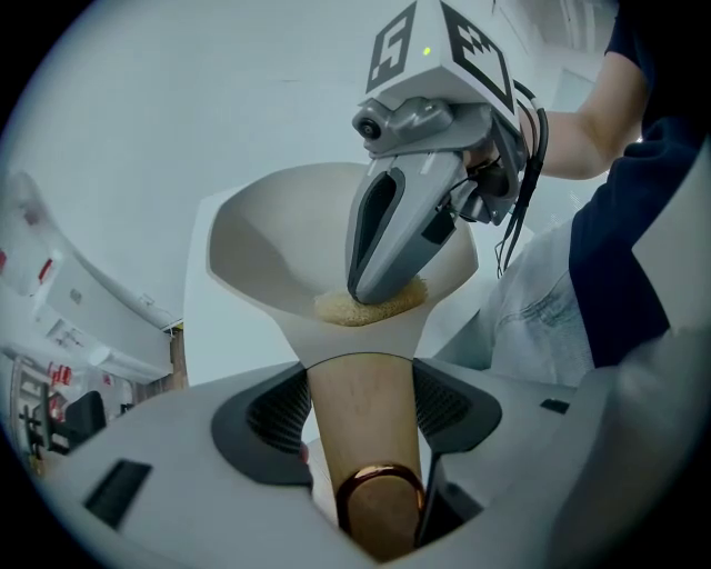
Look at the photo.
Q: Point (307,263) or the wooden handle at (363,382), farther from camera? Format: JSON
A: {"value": "point (307,263)"}
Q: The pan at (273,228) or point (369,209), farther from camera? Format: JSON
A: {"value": "pan at (273,228)"}
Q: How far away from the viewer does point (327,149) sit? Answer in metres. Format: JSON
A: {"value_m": 0.657}
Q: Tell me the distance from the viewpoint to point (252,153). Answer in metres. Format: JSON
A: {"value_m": 0.513}
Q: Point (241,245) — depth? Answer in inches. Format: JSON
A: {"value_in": 7.5}
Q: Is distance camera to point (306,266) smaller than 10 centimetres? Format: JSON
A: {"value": false}
